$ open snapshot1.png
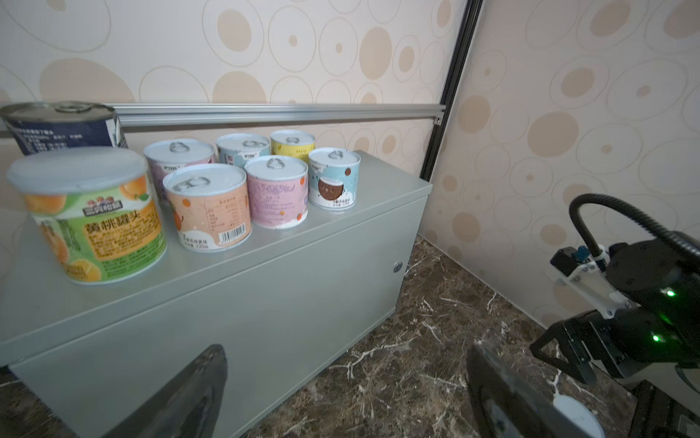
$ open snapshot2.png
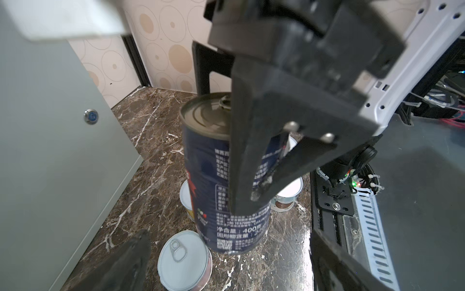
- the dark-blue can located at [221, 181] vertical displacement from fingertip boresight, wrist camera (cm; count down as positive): -2.7
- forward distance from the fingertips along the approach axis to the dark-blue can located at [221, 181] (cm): 1.5
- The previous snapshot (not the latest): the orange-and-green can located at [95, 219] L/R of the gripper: left
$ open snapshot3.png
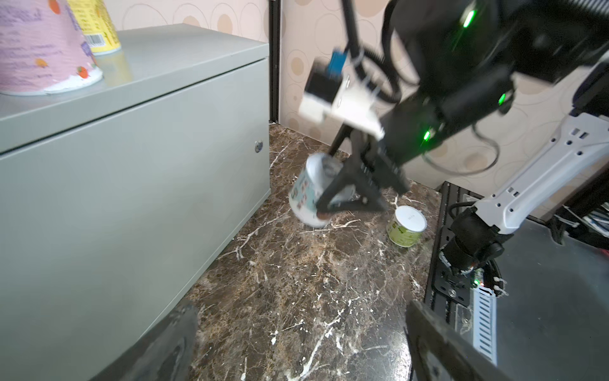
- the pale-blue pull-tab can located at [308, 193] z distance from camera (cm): 27.2
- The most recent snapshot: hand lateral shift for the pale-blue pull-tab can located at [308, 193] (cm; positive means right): 1.1
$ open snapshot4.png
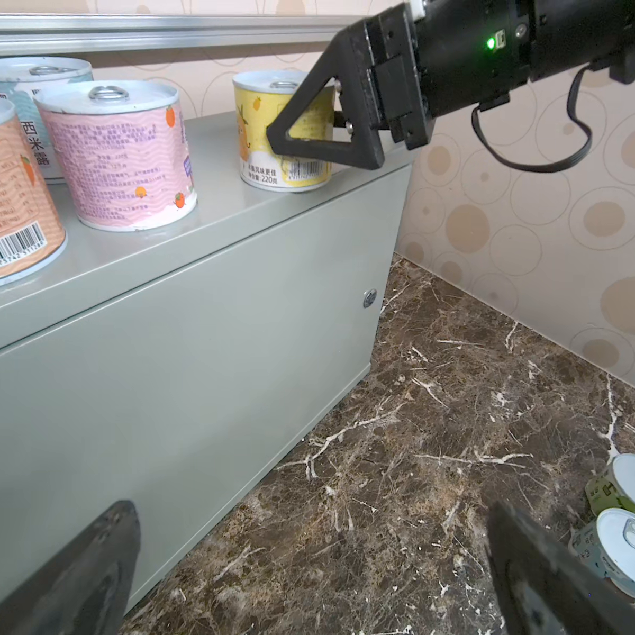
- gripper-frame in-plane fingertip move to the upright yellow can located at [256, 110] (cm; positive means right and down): [-3.5, -9.6]
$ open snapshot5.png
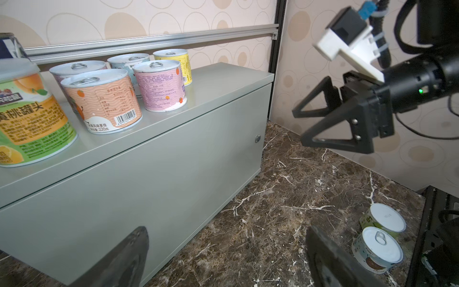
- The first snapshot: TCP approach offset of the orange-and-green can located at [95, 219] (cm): 10.1
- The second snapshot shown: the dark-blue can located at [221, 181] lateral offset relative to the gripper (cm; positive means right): -0.4
